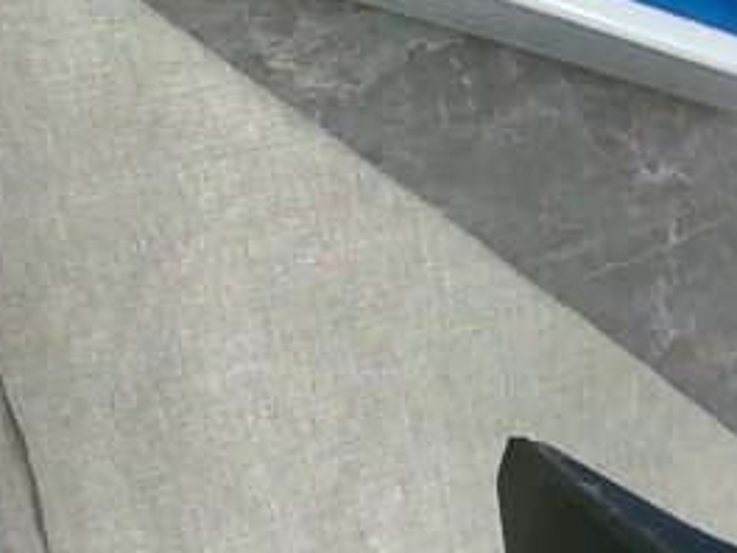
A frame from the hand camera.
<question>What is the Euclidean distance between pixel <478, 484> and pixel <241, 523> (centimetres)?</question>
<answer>around 10.8 cm</answer>
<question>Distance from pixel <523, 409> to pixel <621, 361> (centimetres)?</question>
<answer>around 6.0 cm</answer>
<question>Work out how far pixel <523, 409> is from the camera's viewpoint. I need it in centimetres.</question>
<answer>around 46.9 cm</answer>
